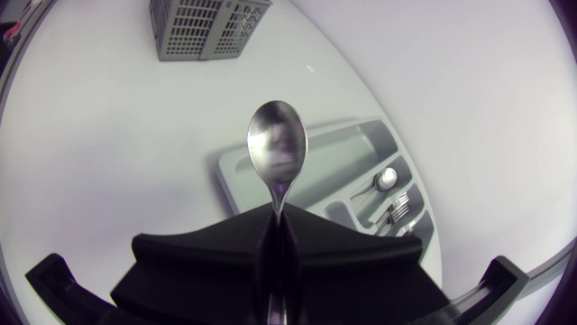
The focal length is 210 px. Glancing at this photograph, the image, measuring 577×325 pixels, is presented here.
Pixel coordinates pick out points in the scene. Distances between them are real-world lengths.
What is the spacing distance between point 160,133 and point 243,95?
0.139 m

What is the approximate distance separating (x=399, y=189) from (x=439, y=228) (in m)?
0.424

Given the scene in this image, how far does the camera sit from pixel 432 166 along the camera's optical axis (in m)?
0.518

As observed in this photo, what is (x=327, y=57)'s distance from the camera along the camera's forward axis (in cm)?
54.8

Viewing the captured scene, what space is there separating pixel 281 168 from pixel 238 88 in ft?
0.777

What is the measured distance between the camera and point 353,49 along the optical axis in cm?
61.7

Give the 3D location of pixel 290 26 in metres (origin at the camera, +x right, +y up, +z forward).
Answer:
(0.032, 0.378, 0.536)

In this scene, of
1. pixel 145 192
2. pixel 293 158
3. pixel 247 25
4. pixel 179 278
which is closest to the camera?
pixel 179 278

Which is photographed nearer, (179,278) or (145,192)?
(179,278)

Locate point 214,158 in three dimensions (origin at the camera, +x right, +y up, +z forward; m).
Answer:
(-0.074, -0.007, 0.221)

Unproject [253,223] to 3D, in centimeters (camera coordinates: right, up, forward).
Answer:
(-0.9, -2.5, 7.0)

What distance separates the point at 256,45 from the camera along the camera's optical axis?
15.02 inches

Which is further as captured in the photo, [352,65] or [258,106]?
[352,65]

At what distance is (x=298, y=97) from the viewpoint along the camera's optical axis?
0.364 m

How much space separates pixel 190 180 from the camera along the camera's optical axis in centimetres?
19.5

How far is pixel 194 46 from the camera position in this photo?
0.822 feet

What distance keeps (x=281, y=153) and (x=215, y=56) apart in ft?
0.892

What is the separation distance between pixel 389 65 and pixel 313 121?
415 millimetres

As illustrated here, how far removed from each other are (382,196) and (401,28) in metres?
0.521

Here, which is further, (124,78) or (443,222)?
(443,222)

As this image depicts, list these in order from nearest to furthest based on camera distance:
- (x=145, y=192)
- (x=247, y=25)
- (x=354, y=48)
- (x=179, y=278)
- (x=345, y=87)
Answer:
(x=179, y=278)
(x=145, y=192)
(x=247, y=25)
(x=345, y=87)
(x=354, y=48)

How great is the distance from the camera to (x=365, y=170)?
0.364m

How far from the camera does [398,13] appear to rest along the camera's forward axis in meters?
0.458
